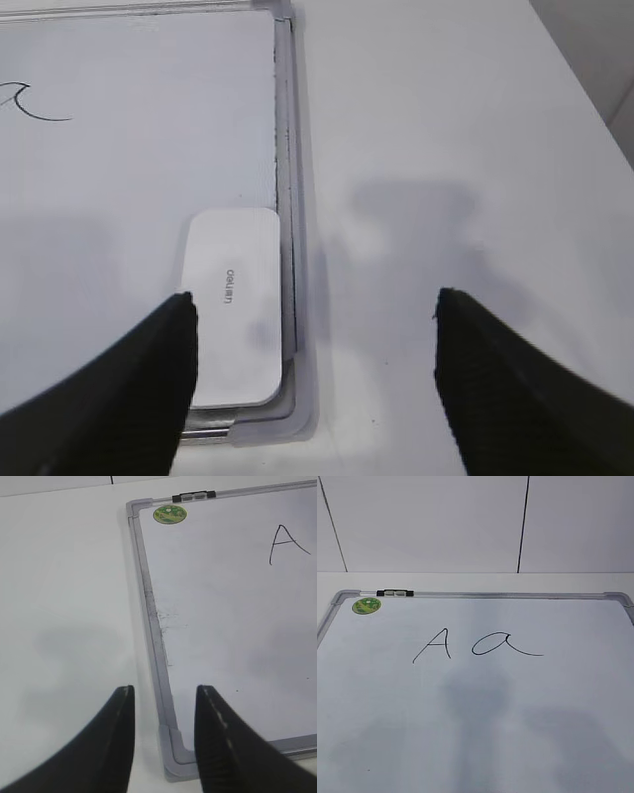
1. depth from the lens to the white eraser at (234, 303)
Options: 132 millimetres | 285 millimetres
285 millimetres
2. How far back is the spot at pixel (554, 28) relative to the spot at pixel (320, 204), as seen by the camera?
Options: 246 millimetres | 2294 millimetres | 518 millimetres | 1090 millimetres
246 millimetres
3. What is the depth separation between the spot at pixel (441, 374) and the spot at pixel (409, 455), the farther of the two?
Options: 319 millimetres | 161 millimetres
161 millimetres
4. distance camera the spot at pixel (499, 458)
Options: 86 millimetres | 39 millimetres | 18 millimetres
86 millimetres
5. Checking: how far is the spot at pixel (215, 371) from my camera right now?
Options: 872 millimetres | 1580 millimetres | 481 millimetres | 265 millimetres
265 millimetres
